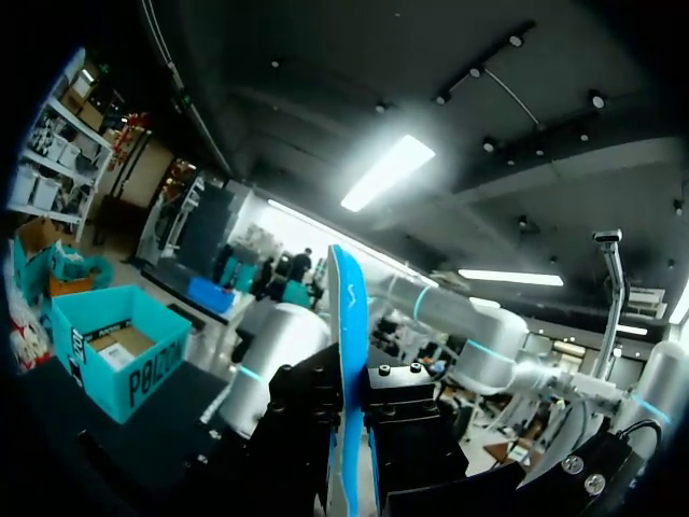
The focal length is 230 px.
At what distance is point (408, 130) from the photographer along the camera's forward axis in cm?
221.8

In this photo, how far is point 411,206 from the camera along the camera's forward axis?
3399 mm

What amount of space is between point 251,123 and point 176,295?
127.25 inches

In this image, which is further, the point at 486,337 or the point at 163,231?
the point at 163,231

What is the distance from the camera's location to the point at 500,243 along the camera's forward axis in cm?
319.9

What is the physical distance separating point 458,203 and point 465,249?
1.603 meters

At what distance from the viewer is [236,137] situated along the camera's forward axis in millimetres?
3426

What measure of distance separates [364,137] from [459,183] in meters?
1.344

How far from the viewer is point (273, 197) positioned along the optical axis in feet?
14.780

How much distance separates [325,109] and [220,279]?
90.81 inches

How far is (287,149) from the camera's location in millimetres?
3463

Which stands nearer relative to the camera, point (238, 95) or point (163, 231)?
point (238, 95)

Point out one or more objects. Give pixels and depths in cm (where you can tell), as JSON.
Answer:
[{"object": "insole", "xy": [345, 357], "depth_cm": 8.6}, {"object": "teal shoebox", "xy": [113, 349]}]

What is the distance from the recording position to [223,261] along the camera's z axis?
5.937 feet

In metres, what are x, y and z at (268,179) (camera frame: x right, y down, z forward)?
(-1.807, -1.876, 4.513)

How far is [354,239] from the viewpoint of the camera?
485.4 centimetres

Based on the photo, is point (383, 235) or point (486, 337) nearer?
point (486, 337)

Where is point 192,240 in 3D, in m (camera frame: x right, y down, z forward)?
(-1.316, -0.202, 1.546)
